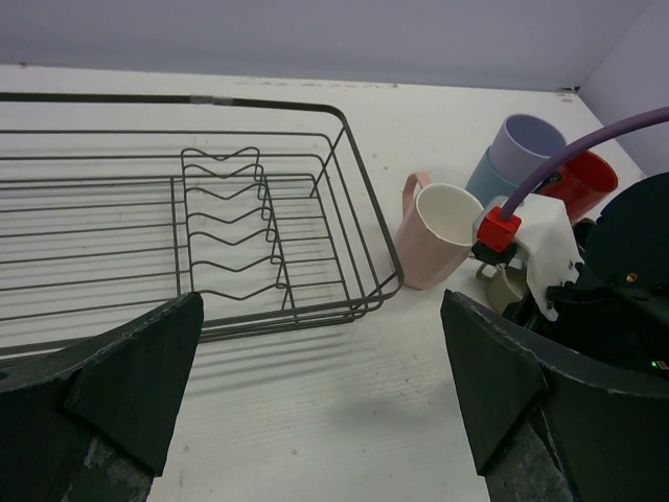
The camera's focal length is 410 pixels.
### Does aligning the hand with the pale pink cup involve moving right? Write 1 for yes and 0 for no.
1

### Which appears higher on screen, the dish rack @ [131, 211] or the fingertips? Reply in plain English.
The dish rack @ [131, 211] is higher in the camera image.

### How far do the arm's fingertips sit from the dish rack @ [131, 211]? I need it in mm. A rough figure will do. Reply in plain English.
Estimated at 396 millimeters.

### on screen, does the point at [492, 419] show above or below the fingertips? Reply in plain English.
The point at [492, 419] appears below the fingertips in the photo.

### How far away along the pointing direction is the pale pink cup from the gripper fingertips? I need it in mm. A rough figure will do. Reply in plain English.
Around 199 millimeters forward.

